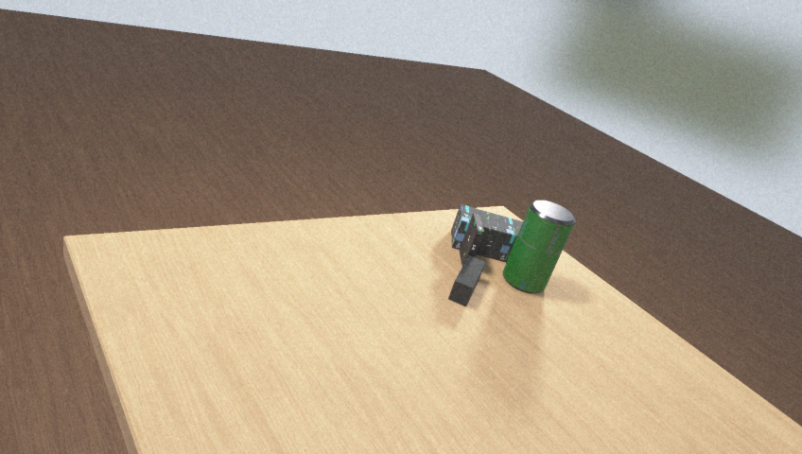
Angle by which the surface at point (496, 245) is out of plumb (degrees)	0
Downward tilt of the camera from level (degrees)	26
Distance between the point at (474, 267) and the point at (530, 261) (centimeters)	8.2
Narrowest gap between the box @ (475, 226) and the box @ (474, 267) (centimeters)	0.9
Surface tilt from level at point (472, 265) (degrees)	0
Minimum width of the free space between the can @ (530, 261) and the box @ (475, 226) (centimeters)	5.1
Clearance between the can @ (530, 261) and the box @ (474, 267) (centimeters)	4.2
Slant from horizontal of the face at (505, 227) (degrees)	1
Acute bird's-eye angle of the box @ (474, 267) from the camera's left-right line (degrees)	71
